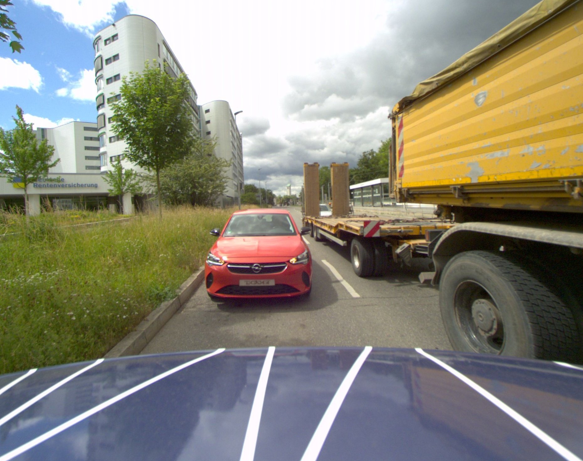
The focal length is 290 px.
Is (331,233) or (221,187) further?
(221,187)

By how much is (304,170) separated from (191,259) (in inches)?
350

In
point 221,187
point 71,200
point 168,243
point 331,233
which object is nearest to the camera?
point 168,243

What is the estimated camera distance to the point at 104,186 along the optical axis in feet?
113

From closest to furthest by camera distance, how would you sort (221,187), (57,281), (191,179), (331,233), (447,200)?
(447,200) < (57,281) < (331,233) < (191,179) < (221,187)

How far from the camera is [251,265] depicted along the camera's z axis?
163 inches

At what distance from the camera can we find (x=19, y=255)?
516cm

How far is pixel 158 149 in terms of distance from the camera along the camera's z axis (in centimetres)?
1004

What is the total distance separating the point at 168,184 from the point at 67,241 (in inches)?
485

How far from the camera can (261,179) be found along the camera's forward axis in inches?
2185

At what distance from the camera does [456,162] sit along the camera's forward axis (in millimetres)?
2430

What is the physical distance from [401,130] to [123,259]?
18.0 feet

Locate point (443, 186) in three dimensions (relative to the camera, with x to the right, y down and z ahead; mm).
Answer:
(1364, -405, 2667)

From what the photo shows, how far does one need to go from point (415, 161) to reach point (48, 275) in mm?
6173

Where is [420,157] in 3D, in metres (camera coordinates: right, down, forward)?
(1.32, -0.75, 2.98)

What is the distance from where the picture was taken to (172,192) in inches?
740

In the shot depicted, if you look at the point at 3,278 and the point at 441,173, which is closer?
the point at 441,173

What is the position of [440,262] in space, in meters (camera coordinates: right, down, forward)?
(1.41, 0.29, 2.87)

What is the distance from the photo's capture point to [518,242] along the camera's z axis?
8.64 ft

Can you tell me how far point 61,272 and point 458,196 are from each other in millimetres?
6010

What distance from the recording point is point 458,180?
2.43 meters

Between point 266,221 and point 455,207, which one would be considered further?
point 266,221

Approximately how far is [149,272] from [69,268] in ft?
4.60
